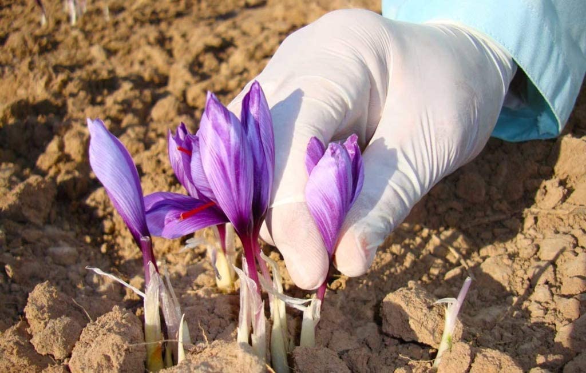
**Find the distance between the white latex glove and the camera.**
335 mm

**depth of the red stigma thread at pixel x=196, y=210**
281 mm

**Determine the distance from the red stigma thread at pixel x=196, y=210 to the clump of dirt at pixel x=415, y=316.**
82 mm

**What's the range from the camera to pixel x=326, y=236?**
291 mm

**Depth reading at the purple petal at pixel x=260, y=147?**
281 mm

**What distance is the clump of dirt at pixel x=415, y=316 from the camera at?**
298 mm

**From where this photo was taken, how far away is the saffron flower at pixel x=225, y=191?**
272 mm

